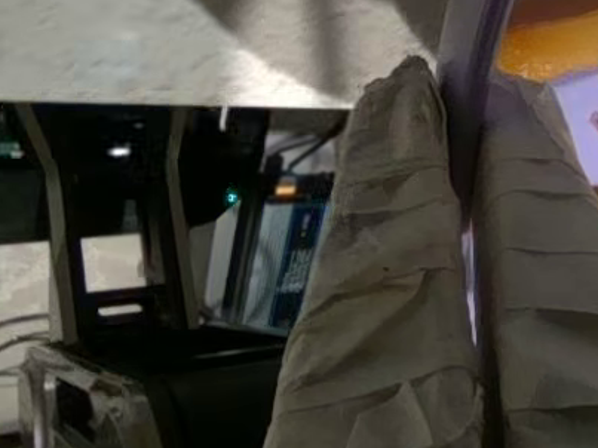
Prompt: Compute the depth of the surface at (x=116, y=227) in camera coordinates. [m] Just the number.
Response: 0.957

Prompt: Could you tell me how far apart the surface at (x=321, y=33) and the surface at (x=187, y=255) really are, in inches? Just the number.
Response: 27.4

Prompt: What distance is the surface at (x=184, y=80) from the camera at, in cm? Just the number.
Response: 21.7

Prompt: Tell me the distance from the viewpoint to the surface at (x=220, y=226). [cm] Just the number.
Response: 100.8

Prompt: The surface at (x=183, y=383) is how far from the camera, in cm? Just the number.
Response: 53.0

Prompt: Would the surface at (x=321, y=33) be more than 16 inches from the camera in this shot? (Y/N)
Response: N

